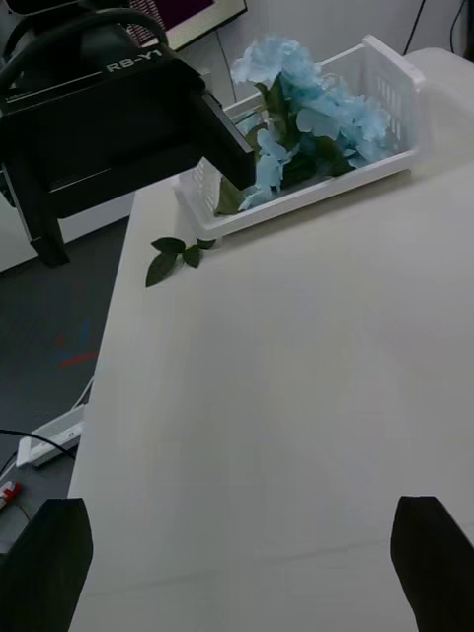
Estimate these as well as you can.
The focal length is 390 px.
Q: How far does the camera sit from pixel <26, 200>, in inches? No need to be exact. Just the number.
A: 7
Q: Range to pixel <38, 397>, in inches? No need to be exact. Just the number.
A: 70
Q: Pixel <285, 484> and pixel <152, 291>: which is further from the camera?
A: pixel <152, 291>
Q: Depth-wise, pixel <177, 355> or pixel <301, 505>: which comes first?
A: pixel <301, 505>
